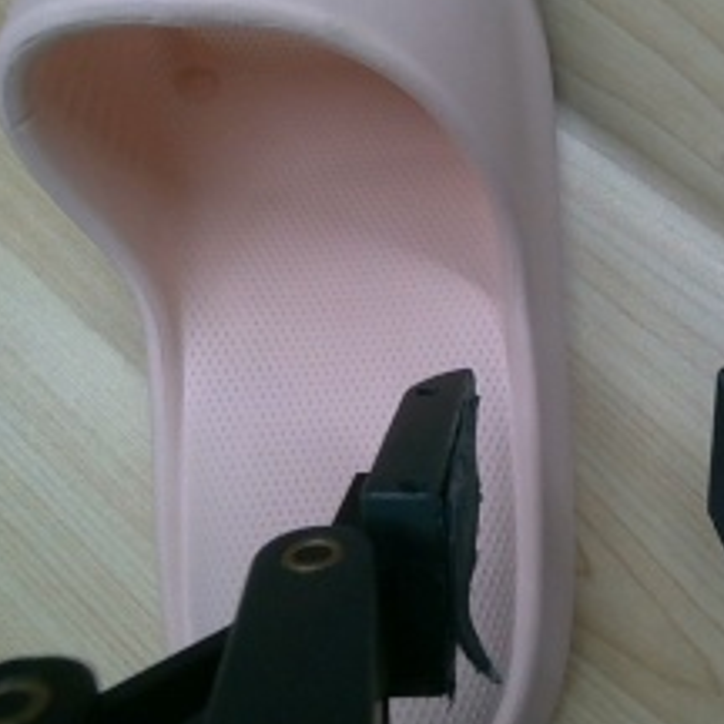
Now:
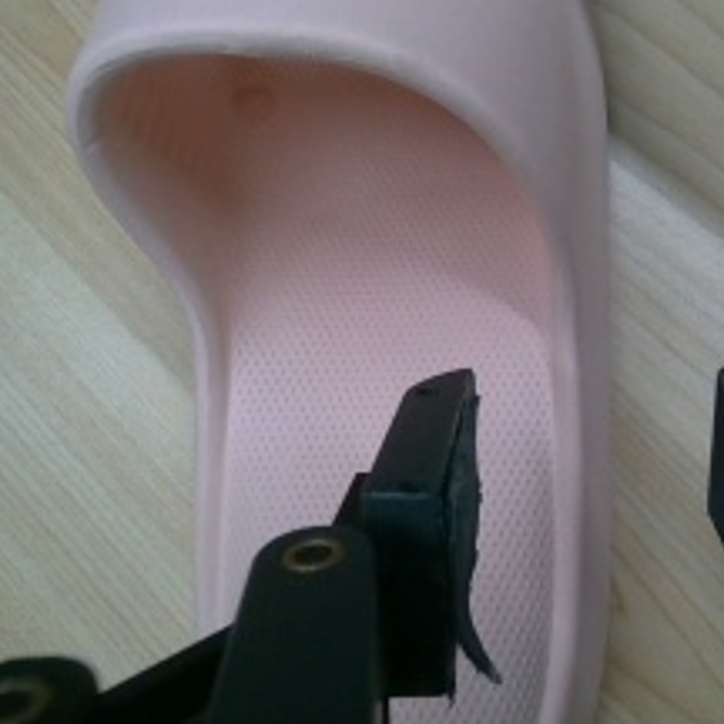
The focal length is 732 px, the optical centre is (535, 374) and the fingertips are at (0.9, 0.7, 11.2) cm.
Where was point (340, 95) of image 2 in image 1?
[282, 74]
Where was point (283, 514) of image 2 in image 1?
[247, 502]
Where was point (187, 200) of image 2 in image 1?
[128, 180]
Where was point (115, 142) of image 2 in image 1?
[47, 121]
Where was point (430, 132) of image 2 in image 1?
[375, 107]
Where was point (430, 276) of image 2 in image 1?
[382, 251]
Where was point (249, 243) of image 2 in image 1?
[196, 223]
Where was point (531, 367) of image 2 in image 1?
[484, 334]
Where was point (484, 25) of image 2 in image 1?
out of view
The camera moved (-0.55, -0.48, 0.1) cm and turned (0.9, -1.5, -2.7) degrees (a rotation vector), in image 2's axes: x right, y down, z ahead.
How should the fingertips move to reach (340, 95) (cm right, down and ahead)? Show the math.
In image 1: (282, 74)
Lens distortion: small
Without the rotation = (282, 74) rotated by (-0.9, 1.5, 2.7) degrees = (319, 79)
Parallax in x = 319 - 340 = -21 px
Pixels from centre = 319 - 535 = -216 px
Depth = (focal length * move right - pixels from centre * move ahead) / parallax = (732 * (-0.55) - (-216) * 0.1) / (-21) = (-402.6 - (-21.6)) / (-21) = -381 / (-21) = 18.1 cm
Right of the camera = (x - centre x) * depth / focal length = (340 - 535) * 18.1 / 732 = -4.8 cm
Down from the camera = (y - centre y) * depth / focal length = (95 - 374) * 18.1 / 732 = -6.9 cm
From the fingertips = (right, down, depth) - fingertips = (-4.8, -6.9, 18.1) - (0.9, 0.7, 11.2) = (-5.7, -7.6, 6.9) cm
If I closed now, would that point be between the fingertips? no
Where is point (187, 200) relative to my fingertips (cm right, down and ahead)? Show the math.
In image 1: (128, 180)
Lens distortion: small
Without the rotation = (128, 180) rotated by (-0.9, 1.5, 2.7) degrees = (163, 177)
Parallax in x = 163 - 187 = -24 px
Pixels from centre = 163 - 535 = -372 px
Depth = (focal length * move right - pixels from centre * move ahead) / parallax = (732 * (-0.55) - (-372) * 0.1) / (-24) = (-402.6 - (-37.2)) / (-24) = -365.4 / (-24) = 15.2 cm
Right of the camera = (x - centre x) * depth / focal length = (187 - 535) * 15.2 / 732 = -7.2 cm
Down from the camera = (y - centre y) * depth / focal length = (200 - 374) * 15.2 / 732 = -3.6 cm
From the fingertips = (right, down, depth) - fingertips = (-7.2, -3.6, 15.2) - (0.9, 0.7, 11.2) = (-8.1, -4.3, 4.0) cm
If I closed now, would that point be between the fingertips? no
